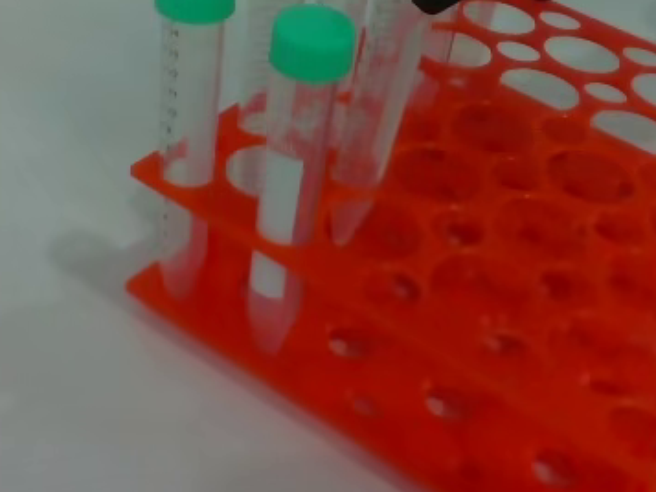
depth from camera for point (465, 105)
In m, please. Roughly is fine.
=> 0.37 meters.
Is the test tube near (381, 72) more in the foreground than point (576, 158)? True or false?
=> True.
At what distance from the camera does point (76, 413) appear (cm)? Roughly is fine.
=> 30 centimeters.
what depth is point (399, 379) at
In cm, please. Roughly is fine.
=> 32 centimeters.
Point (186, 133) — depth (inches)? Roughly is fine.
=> 11 inches.
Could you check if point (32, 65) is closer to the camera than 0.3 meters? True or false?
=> False.
